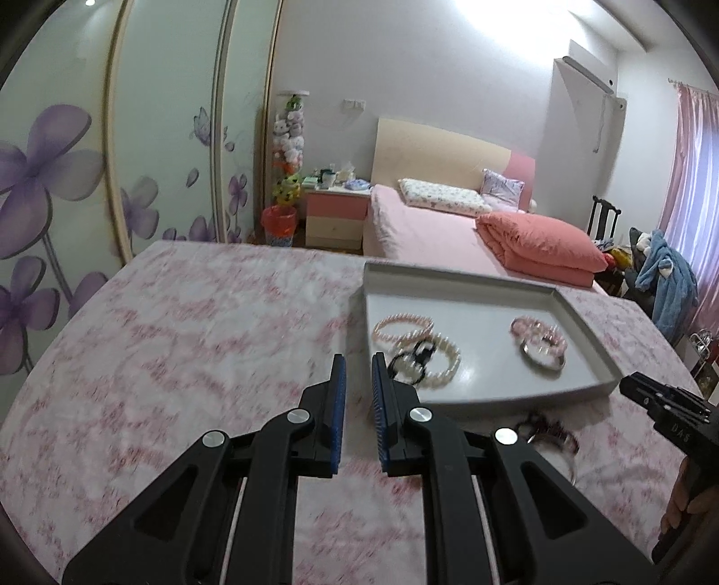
What depth would a depth sensor at the camera report for the surface at (560, 171)?
A) 0.44 meters B) 2.04 meters C) 0.95 meters

B

Let me know the depth of the surface at (435, 100).
A) 3.89 meters B) 1.77 meters C) 0.37 meters D) 0.80 meters

B

Next, the distance between the surface at (437, 159) and the surface at (435, 100).
A) 0.52 meters B) 0.17 meters C) 0.30 meters

A

In this picture, how far from the camera is the surface at (437, 159)?
A) 1.99 meters B) 2.91 meters

A

Tell me the distance from the camera to the surface at (172, 138).
A) 0.80 meters B) 1.66 meters

A

Distance, the surface at (560, 171) to the surface at (550, 260)?
A) 3.42 meters B) 1.75 meters C) 13.01 meters D) 6.67 meters

B

How far from the surface at (220, 385) is the surface at (214, 169)?
A) 1.42 meters B) 0.68 meters

A

